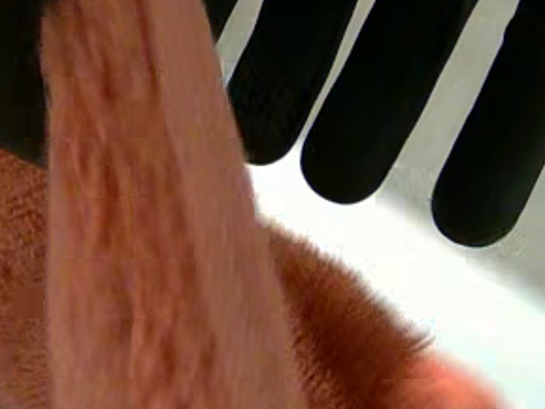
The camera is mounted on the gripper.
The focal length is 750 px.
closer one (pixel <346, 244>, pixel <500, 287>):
pixel <346, 244>
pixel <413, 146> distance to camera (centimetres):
63.1
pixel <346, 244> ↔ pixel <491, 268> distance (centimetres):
20.5
